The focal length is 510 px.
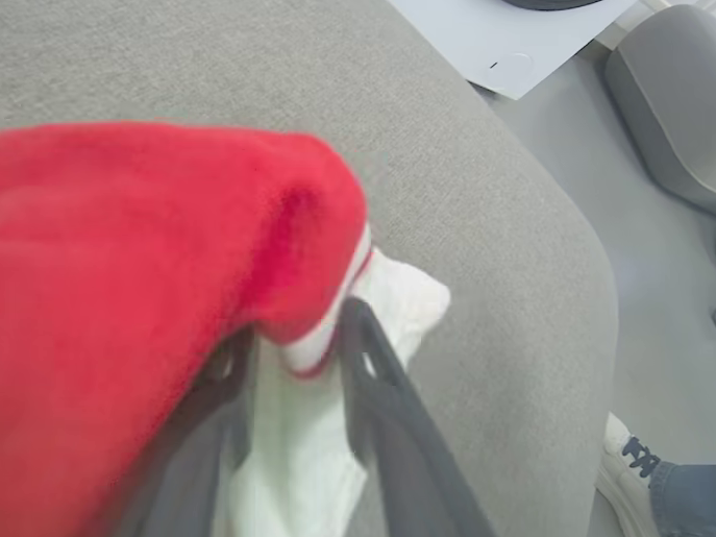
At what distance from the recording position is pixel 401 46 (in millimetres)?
400

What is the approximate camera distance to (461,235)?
318 mm

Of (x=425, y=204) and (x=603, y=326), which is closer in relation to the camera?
(x=425, y=204)

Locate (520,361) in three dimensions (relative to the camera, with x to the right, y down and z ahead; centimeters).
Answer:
(9.3, 5.4, 30.0)

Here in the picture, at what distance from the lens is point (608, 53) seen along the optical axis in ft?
5.811

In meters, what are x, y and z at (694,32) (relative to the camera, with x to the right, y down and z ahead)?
(1.032, -0.726, 1.620)

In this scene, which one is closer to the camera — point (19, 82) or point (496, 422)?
point (19, 82)

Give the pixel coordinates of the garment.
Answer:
(17,285)

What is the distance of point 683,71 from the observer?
1.595 meters

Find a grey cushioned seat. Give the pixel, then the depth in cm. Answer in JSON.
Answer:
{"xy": [708, 118], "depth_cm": 151.6}

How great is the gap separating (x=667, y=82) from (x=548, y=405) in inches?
66.53

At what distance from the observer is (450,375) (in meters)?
0.255

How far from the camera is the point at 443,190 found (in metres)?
0.330

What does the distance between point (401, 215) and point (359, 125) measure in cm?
6.3

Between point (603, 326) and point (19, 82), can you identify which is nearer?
point (19, 82)

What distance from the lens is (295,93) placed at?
28.4cm

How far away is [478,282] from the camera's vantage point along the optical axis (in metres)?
0.306

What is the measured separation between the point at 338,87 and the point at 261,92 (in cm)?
6.3

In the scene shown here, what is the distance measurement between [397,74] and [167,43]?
177mm
